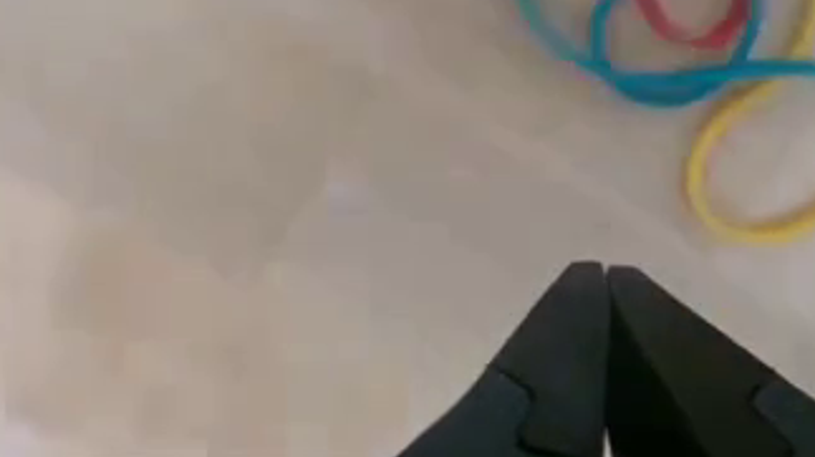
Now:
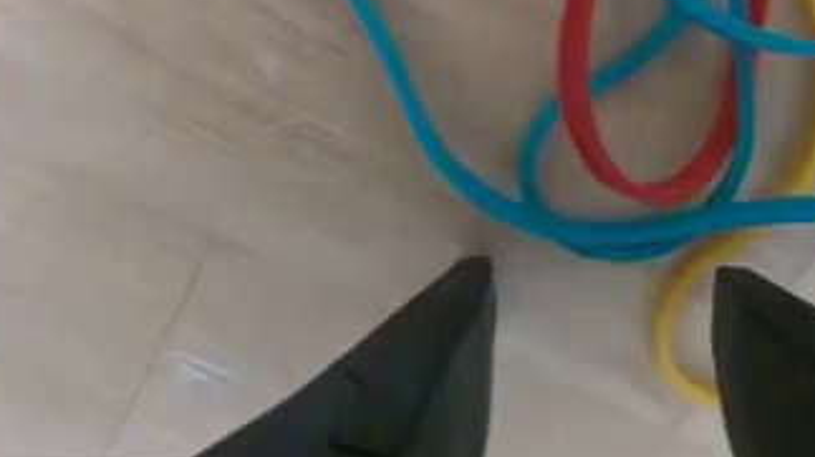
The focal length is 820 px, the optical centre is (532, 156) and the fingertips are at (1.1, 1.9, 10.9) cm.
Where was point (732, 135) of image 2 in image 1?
[745, 10]
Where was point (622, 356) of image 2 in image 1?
[658, 193]
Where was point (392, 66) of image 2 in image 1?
out of view
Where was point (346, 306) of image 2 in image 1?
[459, 138]
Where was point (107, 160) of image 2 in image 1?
[300, 13]
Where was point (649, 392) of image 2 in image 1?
[677, 228]
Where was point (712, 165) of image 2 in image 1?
[732, 31]
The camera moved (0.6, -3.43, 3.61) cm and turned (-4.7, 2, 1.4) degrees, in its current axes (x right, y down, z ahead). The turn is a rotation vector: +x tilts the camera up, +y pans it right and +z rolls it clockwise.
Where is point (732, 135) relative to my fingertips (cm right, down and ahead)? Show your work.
In image 1: (745, 10)
Lens distortion: small
With the camera's turn undone = (745, 10) rotated by (4.7, -2, -1.4) degrees = (714, -64)
Shift in y = -64 - 135 = -199 px
Pixels from centre = -64 - 156 = -220 px
Depth = (focal length * move down - pixels from centre * move ahead) / shift = (820 * (-3.43) - (-220) * 3.61) / (-199) = (-2812.6 - (-794.2)) / (-199) = -2018.4 / (-199) = 10.1 cm
Right of the camera = (x - centre x) * depth / focal length = (732 - 532) * 10.1 / 820 = 2.5 cm
Down from the camera = (y - centre y) * depth / focal length = (135 - 156) * 10.1 / 820 = -0.3 cm
From the fingertips = (right, down, depth) - fingertips = (2.5, -0.3, 10.1) - (1.1, 1.9, 10.9) = (1.4, -2.2, -0.8) cm
If I closed now, would that point be between the fingertips? no
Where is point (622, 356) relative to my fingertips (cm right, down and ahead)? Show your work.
In image 1: (658, 193)
Lens distortion: small
With the camera's turn undone = (658, 193) rotated by (4.7, -2, -1.4) degrees = (629, 123)
Shift in y = 123 - 356 = -233 px
Pixels from centre = 123 - 156 = -33 px
Depth = (focal length * move down - pixels from centre * move ahead) / shift = (820 * (-3.43) - (-33) * 3.61) / (-233) = (-2812.6 - (-119.13)) / (-233) = -2693.47 / (-233) = 11.6 cm
Right of the camera = (x - centre x) * depth / focal length = (622 - 532) * 11.6 / 820 = 1.3 cm
Down from the camera = (y - centre y) * depth / focal length = (356 - 156) * 11.6 / 820 = 2.8 cm
From the fingertips = (right, down, depth) - fingertips = (1.3, 2.8, 11.6) - (1.1, 1.9, 10.9) = (0.2, 0.9, 0.7) cm
If I closed now, would that point be between the fingertips? maybe
